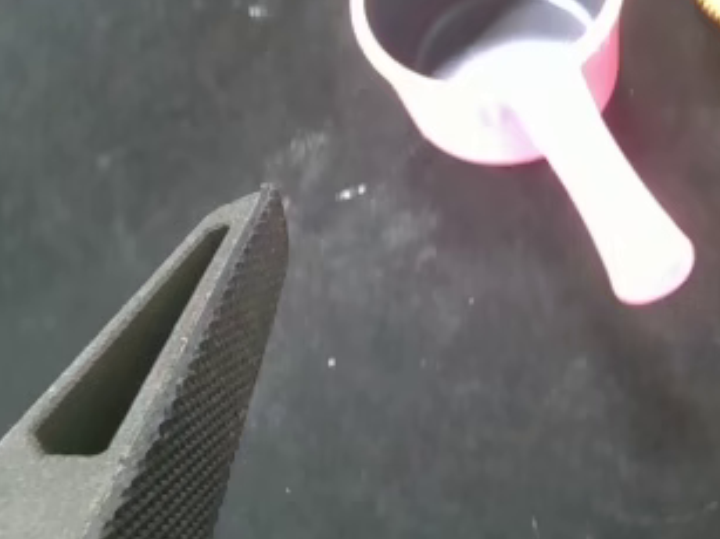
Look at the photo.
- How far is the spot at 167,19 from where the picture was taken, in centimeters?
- The camera is 34.5 cm from the spot at 167,19.
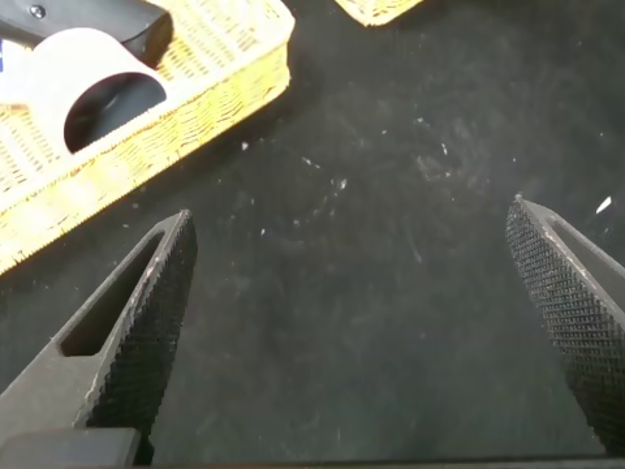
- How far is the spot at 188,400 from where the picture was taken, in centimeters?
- The camera is 29.3 cm from the spot at 188,400.
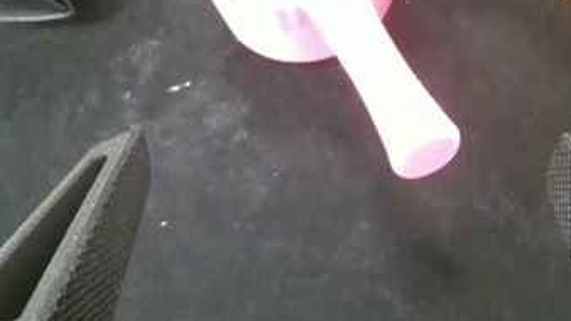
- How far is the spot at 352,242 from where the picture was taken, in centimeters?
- The camera is 21.5 cm from the spot at 352,242.
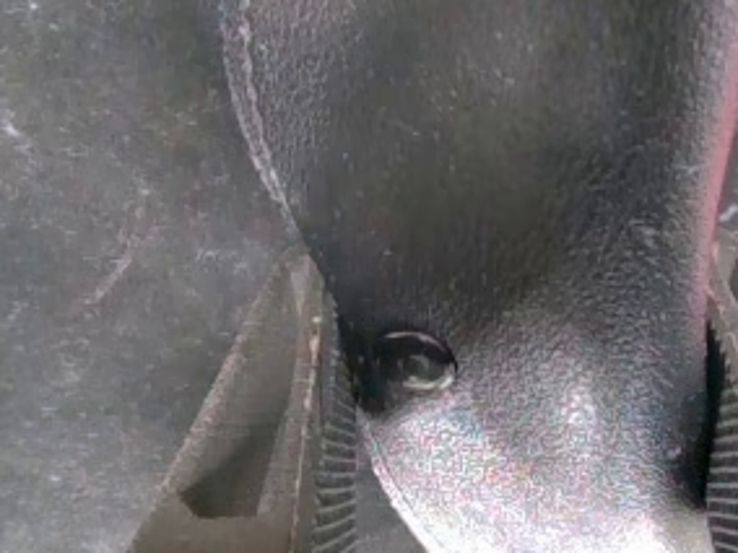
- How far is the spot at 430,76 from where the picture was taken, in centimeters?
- The camera is 8.4 cm from the spot at 430,76.
